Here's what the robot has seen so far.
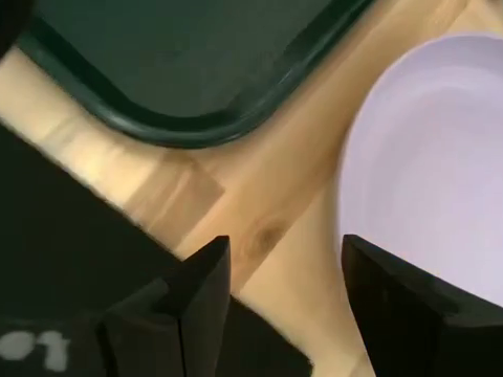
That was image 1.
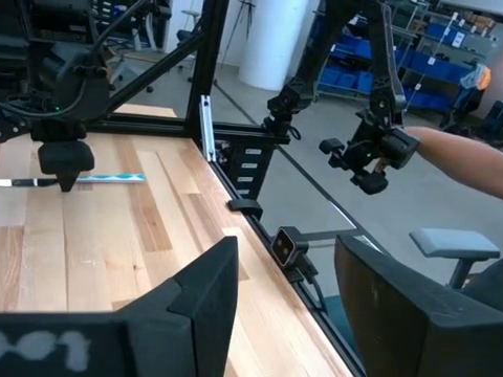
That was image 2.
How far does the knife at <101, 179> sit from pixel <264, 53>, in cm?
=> 409.9cm
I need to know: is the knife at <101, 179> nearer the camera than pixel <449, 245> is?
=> yes
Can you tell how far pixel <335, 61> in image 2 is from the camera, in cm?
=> 482.3cm
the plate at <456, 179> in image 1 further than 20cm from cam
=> yes
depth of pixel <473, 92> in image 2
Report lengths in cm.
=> 464.8cm
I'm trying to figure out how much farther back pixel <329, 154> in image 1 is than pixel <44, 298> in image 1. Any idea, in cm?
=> 5.5cm
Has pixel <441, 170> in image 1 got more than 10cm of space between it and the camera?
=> yes
